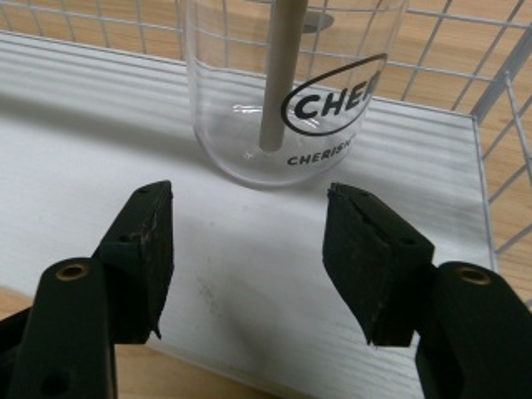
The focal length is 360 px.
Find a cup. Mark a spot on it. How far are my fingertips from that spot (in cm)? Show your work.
Where the fingertips would meet: at (249, 220), depth ≈ 11.2 cm
Cup: at (288, 55), depth ≈ 10.0 cm
Forward = object depth - fingertip depth = 10.0 - 11.2 = -1.2 cm
Right of the fingertips ≈ 1.0 cm
Down from the fingertips ≈ -4.6 cm
Total distance = sqrt(forward^2 + right^2 + down^2) = sqrt((-1.2)^2 + 1.0^2 + (-4.6)^2) = 4.9 cm
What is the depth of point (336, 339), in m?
0.12
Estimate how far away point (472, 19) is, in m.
0.15
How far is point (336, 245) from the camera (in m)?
0.09
